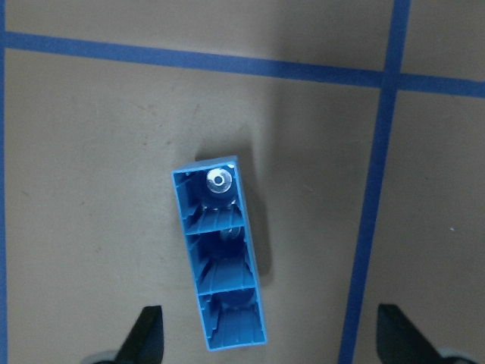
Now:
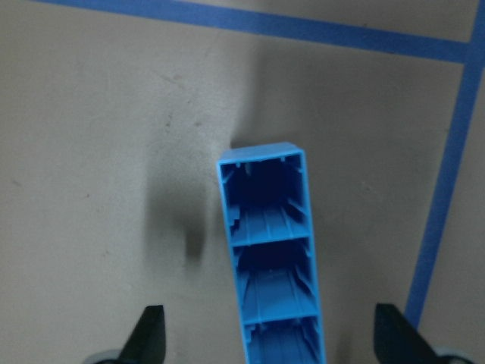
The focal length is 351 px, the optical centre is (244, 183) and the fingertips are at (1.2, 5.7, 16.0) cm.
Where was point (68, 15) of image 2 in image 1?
[64, 61]
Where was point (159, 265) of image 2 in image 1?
[142, 258]
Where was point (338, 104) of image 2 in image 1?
[280, 123]
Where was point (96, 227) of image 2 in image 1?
[90, 228]
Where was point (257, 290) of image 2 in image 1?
[214, 271]
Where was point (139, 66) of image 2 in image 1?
[120, 99]
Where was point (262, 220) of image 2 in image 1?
[213, 216]
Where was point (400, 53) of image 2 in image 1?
[327, 81]
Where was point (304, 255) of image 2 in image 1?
[243, 241]
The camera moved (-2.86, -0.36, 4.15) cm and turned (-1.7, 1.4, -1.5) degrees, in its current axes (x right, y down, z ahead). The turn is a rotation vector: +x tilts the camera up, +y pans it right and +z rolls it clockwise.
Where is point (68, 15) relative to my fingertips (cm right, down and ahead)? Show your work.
Match in image 1: (64, 61)
Lens distortion: small
Corrected for the turn = (64, 61) rotated by (1.7, -1.4, 1.5) degrees = (54, 43)
Disparity in y = 43 − 15 = 28 px
Pixels from centre = 43 − 183 = -140 px
Depth = (focal length × move down − pixels from centre × move ahead) / disparity = (351 × (-0.36) − (-140) × 4.15) / 28 = (-126.36 − (-581)) / 28 = 454.64 / 28 = 16.2 cm
Right of the camera = (x − centre x) × depth / focal length = (68 − 244) × 16.2 / 351 = -8.1 cm
Down from the camera = (y − centre y) × depth / focal length = (15 − 183) × 16.2 / 351 = -7.8 cm
Offset = (right, down, depth) − fingertips = (-8.1, -7.8, 16.2) − (1.2, 5.7, 16.0) = (-9.3, -13.5, 0.2) cm
Would closing now pinch that exact spot? no
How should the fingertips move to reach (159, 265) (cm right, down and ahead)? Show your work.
Match in image 1: (142, 258)
Lens distortion: small
Corrected for the turn = (142, 258) rotated by (1.7, -1.4, 1.5) degrees = (131, 245)
Disparity in x = 131 − 159 = -28 px
Pixels from centre = 131 − 244 = -113 px
Depth = (focal length × move right − pixels from centre × move ahead) / disparity = (351 × (-2.86) − (-113) × 4.15) / (-28) = (-1003.86 − (-468.95)) / (-28) = -534.91 / (-28) = 19.1 cm
Right of the camera = (x − centre x) × depth / focal length = (159 − 244) × 19.1 / 351 = -4.6 cm
Down from the camera = (y − centre y) × depth / focal length = (265 − 183) × 19.1 / 351 = 4.5 cm
Offset = (right, down, depth) − fingertips = (-4.6, 4.5, 19.1) − (1.2, 5.7, 16.0) = (-5.8, -1.2, 3.1) cm
Would closing now pinch that exact spot? no
